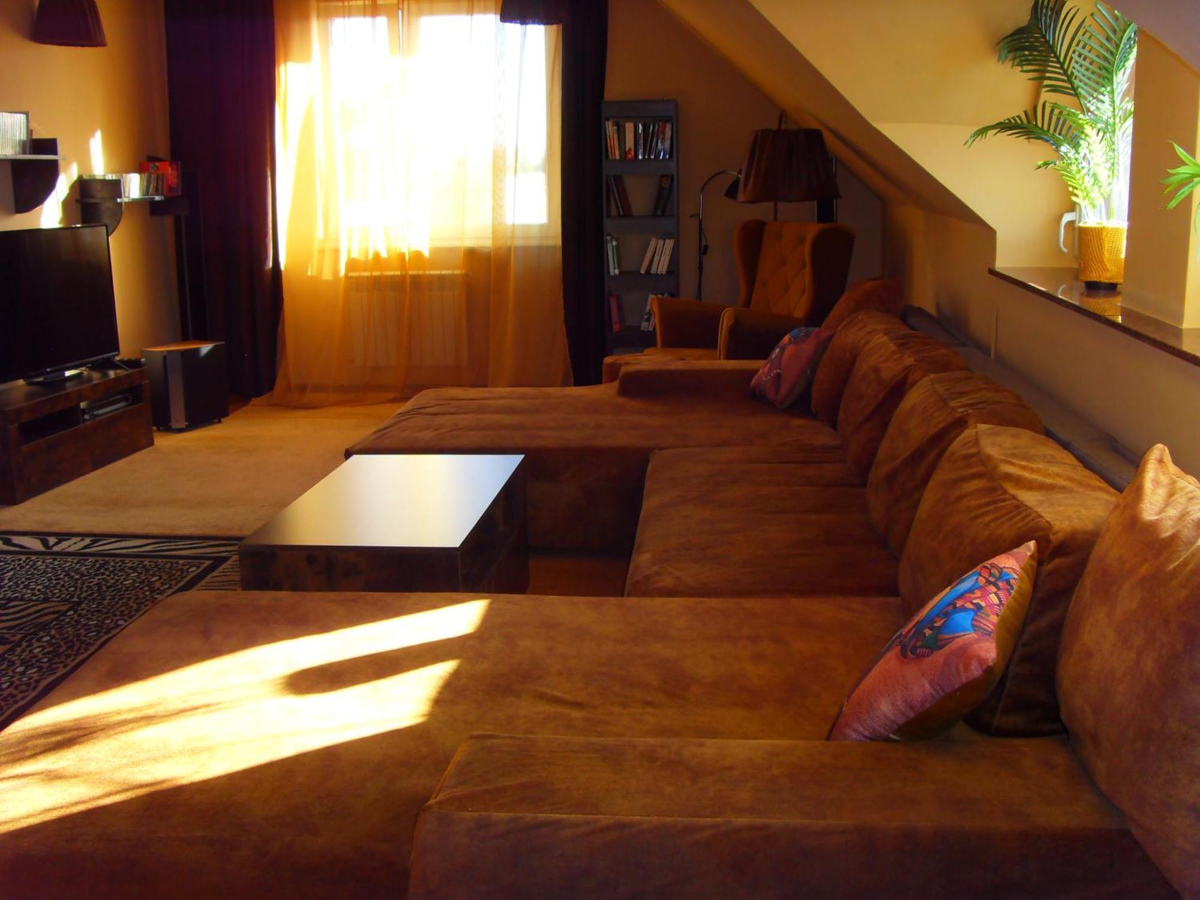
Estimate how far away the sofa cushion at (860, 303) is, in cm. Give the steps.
Opposite edges: (825, 319), (902, 302)
Real size: about 27.6 cm
Apparent size = sqrt((902 - 825)^2 + (319 - 302)^2) = 79 px
Focal length: about 1190 px
Distance = focal length * real size / apparent size = 1190 * 27.6 / 79 = 415.7 cm
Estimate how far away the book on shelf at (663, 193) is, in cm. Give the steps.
Opposite edges: (668, 174), (659, 216)
Real size: about 22.9 cm
Apparent size = sqrt((668 - 659)^2 + (216 - 174)^2) = 43 px
Distance = focal length * real size / apparent size = 1190 * 22.9 / 43 = 633.7 cm
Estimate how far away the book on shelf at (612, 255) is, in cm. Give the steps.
Opposite edges: (611, 235), (614, 276)
Real size: about 21.6 cm
Apparent size = sqrt((614 - 611)^2 + (276 - 235)^2) = 41 px
Distance = focal length * real size / apparent size = 1190 * 21.6 / 41 = 626.9 cm
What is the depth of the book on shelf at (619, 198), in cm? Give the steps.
Opposite edges: (614, 175), (621, 217)
Real size: about 22.3 cm
Apparent size = sqrt((621 - 614)^2 + (217 - 175)^2) = 43 px
Distance = focal length * real size / apparent size = 1190 * 22.3 / 43 = 617.1 cm
